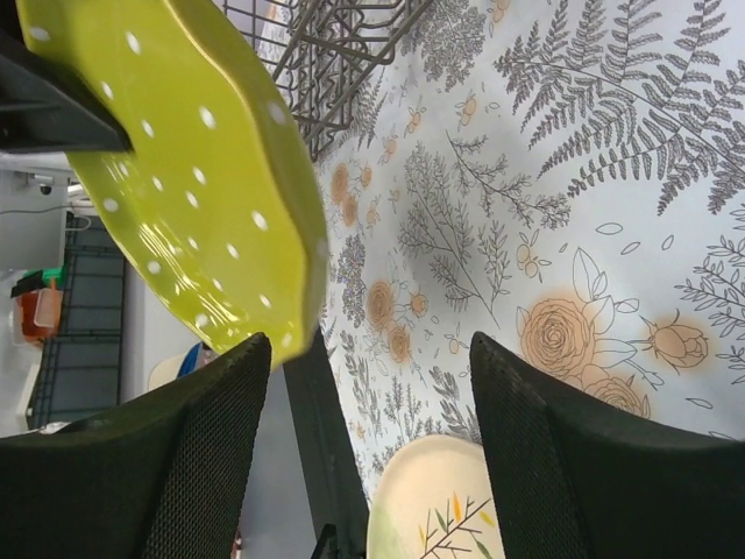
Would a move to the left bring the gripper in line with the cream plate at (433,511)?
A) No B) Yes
A

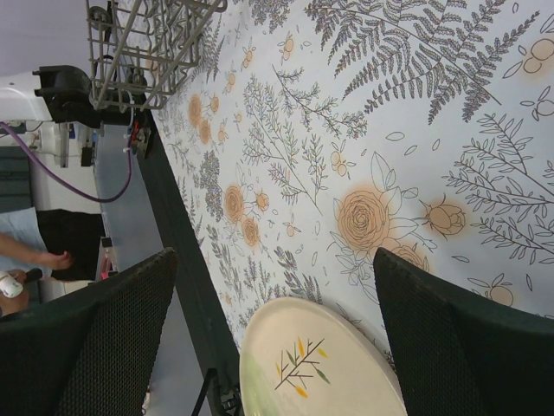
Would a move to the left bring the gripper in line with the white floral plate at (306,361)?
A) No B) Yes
A

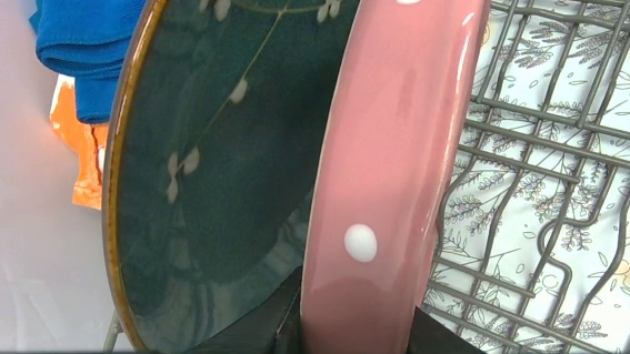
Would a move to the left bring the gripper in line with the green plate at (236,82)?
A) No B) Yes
B

